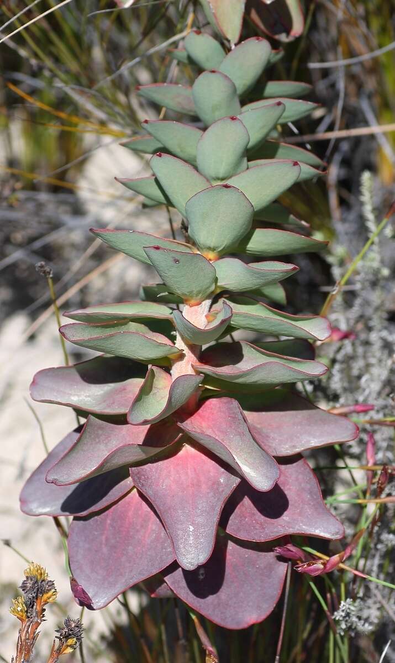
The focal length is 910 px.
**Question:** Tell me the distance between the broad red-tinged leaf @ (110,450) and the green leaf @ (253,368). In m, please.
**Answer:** Best guess: 0.079 m.

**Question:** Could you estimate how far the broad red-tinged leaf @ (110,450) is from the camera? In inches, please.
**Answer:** I'd estimate 16.7 in.

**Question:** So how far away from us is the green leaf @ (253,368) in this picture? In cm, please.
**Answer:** The green leaf @ (253,368) sits about 40.1 cm away.

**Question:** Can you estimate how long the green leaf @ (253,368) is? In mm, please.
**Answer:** I'd say 60 mm.

